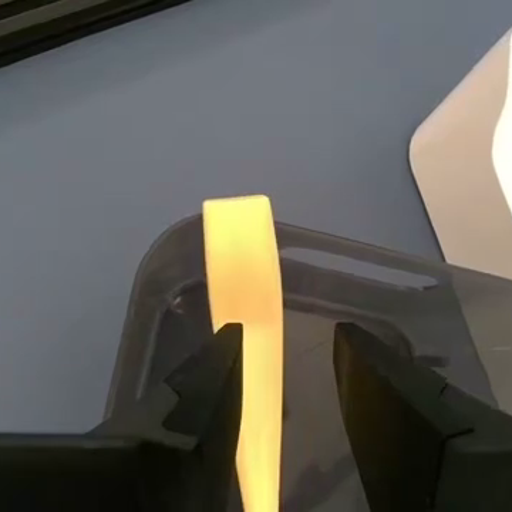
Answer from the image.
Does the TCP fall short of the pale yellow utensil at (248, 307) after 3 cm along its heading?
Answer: nope
